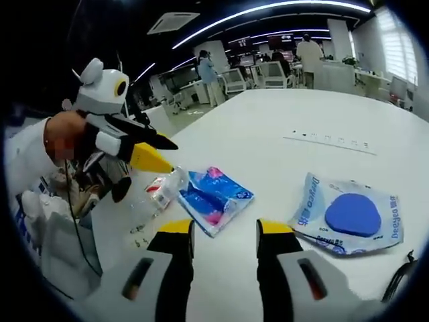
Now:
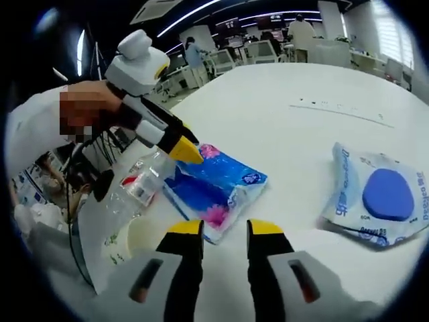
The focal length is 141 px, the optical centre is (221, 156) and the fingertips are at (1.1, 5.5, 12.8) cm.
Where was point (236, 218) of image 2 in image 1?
[229, 220]
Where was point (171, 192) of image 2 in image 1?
[183, 199]
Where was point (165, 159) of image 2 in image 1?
[181, 175]
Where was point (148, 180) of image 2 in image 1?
[167, 190]
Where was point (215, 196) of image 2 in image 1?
[216, 204]
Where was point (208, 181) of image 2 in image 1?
[213, 194]
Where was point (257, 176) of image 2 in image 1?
[246, 193]
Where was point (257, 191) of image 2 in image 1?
[244, 203]
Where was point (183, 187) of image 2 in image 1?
[193, 197]
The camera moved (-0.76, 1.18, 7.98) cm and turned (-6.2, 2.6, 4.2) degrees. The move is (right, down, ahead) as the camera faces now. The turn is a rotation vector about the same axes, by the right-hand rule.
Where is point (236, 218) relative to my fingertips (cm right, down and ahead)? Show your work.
In image 1: (229, 220)
Lens distortion: too large to triangulate
Depth by eye ~ 14.3 cm
Right of the camera ~ 1.6 cm
Down from the camera ~ 6.7 cm
Offset = (right, down, depth) - fingertips = (1.6, 6.7, 14.3) - (1.1, 5.5, 12.8) = (0.5, 1.2, 1.5) cm
Would the fingertips close on that exact spot? no
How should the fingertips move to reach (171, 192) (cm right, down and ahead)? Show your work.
In image 1: (183, 199)
Lens distortion: small
With the camera's turn undone = (183, 199) rotated by (6.2, -2.6, -4.2) degrees = (180, 186)
Shift in x = 180 - 171 = 9 px, too small to triangulate
Depth by eye ~ 20.0 cm
Right of the camera ~ -7.6 cm
Down from the camera ~ 5.4 cm
Offset = (right, down, depth) - fingertips = (-7.6, 5.4, 20.0) - (1.1, 5.5, 12.8) = (-8.7, -0.1, 7.2) cm
Would the fingertips close on that exact spot? no
